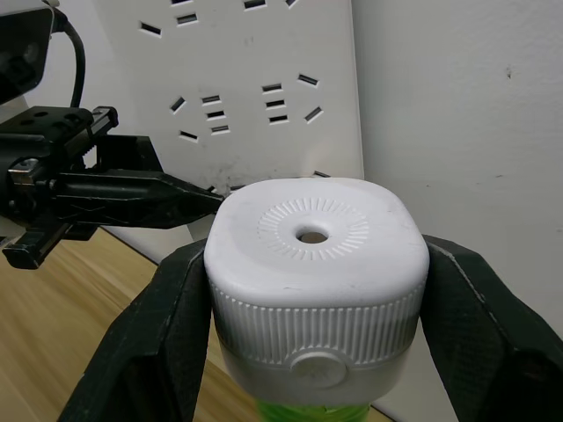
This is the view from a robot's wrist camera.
Distance of the heater at column 316, row 281 from the lens in centimetres?
7.1 centimetres
Roughly how far is the heater at column 316, row 281 from the spot at column 348, row 409 in the actual scene in centimetres?
4.3 centimetres
Tell me which of the spot at column 362, row 335 and the spot at column 87, row 272 is more distant from the lens.
The spot at column 87, row 272
Does the spot at column 78, row 141 lie farther from the camera than the spot at column 346, row 305? Write 1 for yes and 0 for no.
1
Distance of the spot at column 365, row 216 from the lens in centimetres?
9.5 centimetres
Roughly how far is the spot at column 87, row 272 from the spot at column 365, row 216 in the actual scene in centimetres?
47.3 centimetres
Which is nearer in depth, the spot at column 348, row 409 or the spot at column 70, row 114?
The spot at column 348, row 409
Estimate, in the real 3D scene, the distance from the spot at column 78, row 141 to the spot at column 70, row 114. Measure in centimetres.
1.6 centimetres
